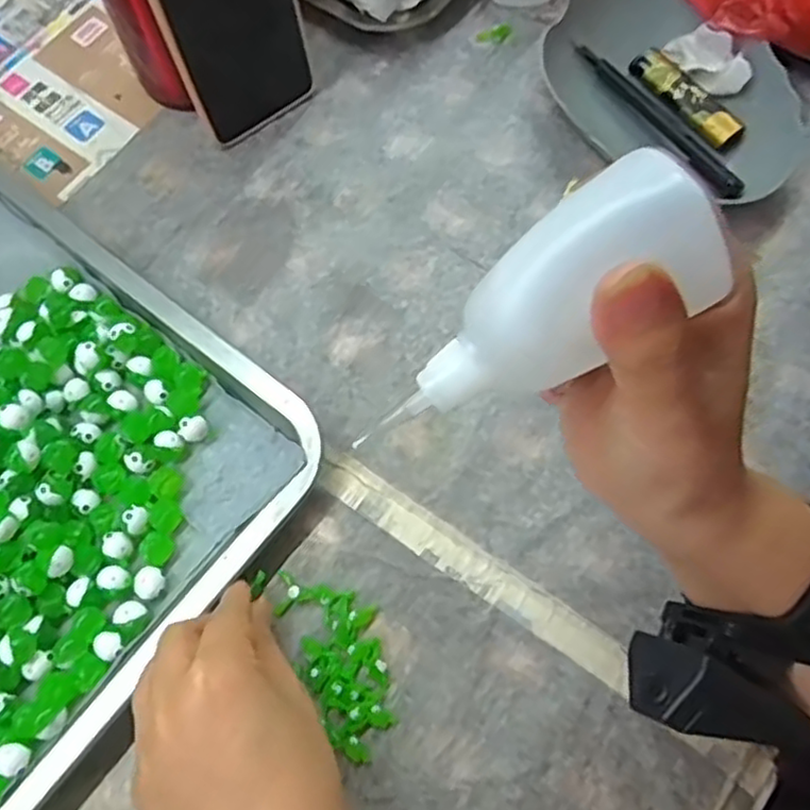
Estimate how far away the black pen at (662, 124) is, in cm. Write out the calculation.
Edge pixels: (583, 45), (738, 198)
Physical span across the view ≈ 12.8 cm
Span in pixels = √((738 − 583)² + (198 − 45)²) = 218 px
Focal length ≈ 710 px
Distance from the camera = focal length × physical span / span in pixels = 710 × 12.8 / 218 = 41.7 cm
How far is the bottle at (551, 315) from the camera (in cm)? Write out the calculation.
Edge pixels: (352, 445), (727, 245)
Physical span across the view ≈ 10.6 cm
Span in pixels = √((727 − 352)² + (445 − 245)²) = 425 px
Distance from the camera = focal length × physical span / span in pixels = 710 × 10.6 / 425 = 17.7 cm
